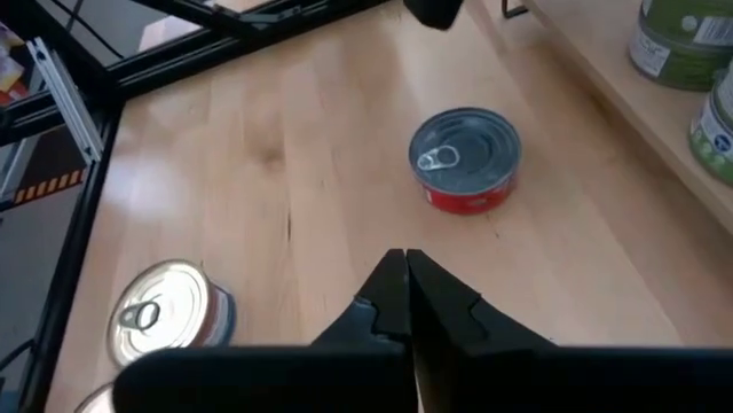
the red-sided can physical width = 8 cm
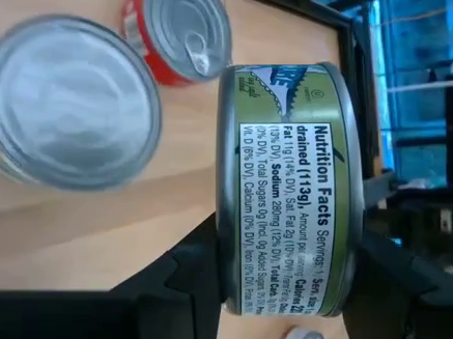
the short round green-labelled tin physical width = 3 cm
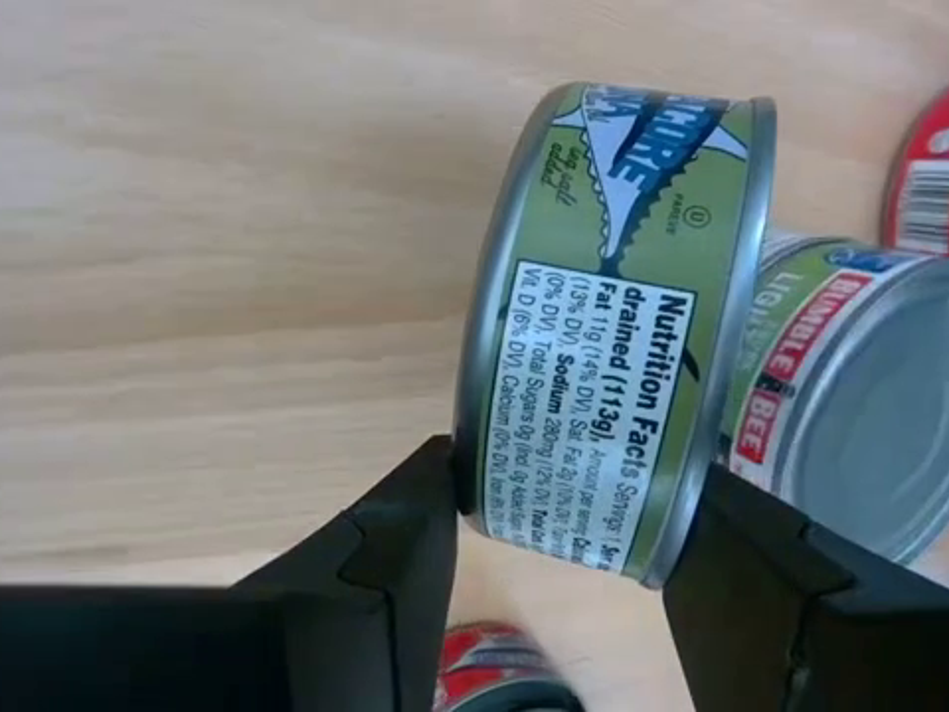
the green-labelled can at (605, 327) physical width = 3 cm
